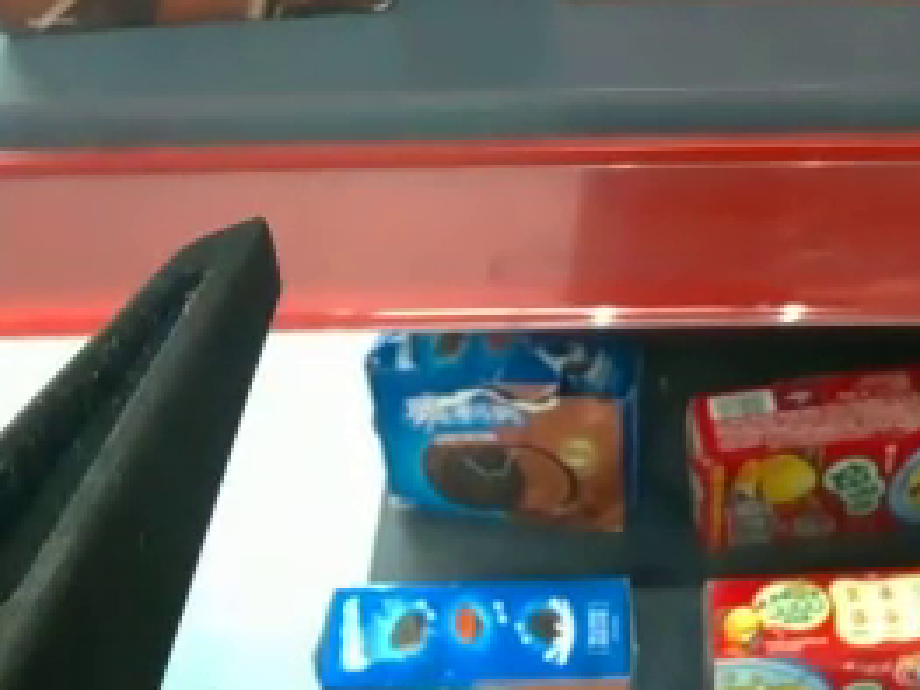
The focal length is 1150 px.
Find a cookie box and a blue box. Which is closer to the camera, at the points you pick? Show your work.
Cookie box: pixel (470, 670), depth ≈ 49.1 cm
Blue box: pixel (501, 408), depth ≈ 56.9 cm
Depths: 49.1 < 56.9
Closer to the camera: cookie box
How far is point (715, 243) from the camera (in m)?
0.239
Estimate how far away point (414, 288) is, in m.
0.246
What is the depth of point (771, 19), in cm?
24.7
